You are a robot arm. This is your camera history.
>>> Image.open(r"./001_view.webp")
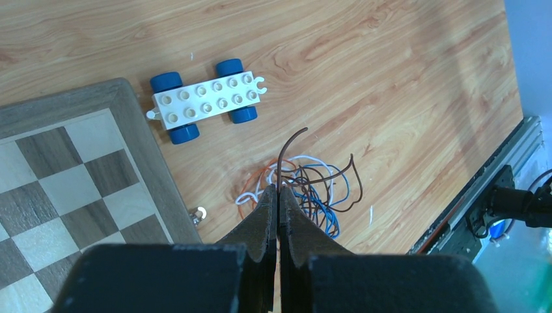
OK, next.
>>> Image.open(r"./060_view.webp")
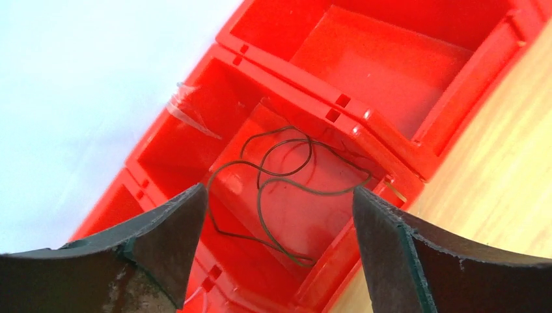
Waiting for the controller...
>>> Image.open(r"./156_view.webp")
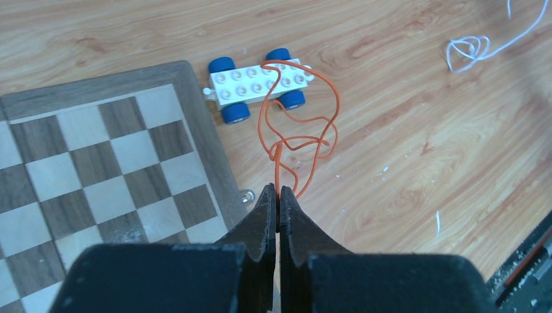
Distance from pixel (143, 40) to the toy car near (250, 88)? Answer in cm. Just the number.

11.5

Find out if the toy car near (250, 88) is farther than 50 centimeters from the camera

no

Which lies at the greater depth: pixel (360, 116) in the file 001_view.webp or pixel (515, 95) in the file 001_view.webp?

pixel (515, 95) in the file 001_view.webp

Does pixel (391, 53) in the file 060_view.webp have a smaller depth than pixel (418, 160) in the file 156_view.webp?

yes

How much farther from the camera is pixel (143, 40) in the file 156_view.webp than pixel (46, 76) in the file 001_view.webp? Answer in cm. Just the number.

5.2

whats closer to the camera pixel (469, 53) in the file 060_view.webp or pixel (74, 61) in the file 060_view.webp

pixel (74, 61) in the file 060_view.webp

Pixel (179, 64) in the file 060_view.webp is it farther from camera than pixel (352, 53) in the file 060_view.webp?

no

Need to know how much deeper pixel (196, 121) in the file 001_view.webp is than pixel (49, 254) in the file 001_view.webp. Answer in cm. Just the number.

7.5

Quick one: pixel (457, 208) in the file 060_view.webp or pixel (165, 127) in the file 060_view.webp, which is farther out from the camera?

pixel (165, 127) in the file 060_view.webp

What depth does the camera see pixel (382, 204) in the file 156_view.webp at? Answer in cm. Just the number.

34.4

